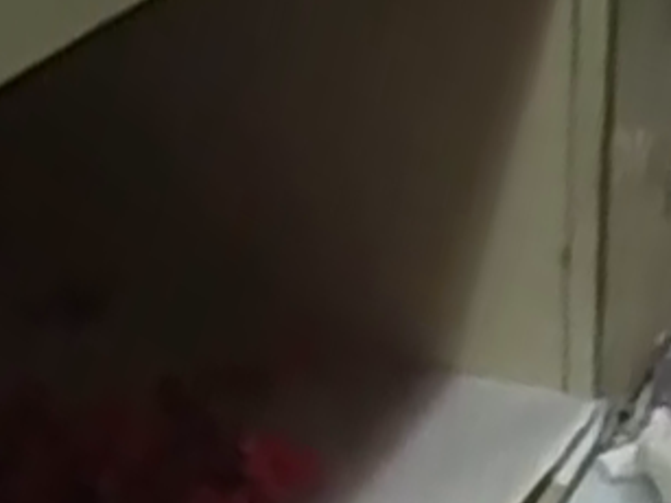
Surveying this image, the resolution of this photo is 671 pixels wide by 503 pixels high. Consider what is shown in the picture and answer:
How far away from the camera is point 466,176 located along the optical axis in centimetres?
58.6

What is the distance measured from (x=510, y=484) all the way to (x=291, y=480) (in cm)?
6.2

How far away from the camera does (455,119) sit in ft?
1.84

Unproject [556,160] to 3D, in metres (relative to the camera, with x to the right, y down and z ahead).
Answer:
(0.070, -0.029, 0.522)

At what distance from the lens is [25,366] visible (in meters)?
0.53

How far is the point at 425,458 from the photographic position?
46.3 centimetres

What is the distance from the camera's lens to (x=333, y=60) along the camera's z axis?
571mm

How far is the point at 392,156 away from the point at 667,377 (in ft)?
0.42

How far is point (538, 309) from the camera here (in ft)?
1.86

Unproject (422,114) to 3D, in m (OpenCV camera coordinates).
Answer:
(0.030, -0.047, 0.567)

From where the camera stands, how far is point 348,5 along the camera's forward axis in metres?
0.55

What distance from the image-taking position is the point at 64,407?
499mm

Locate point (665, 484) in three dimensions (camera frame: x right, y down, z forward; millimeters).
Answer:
(97, 68, 476)

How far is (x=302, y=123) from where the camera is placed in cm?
60.5
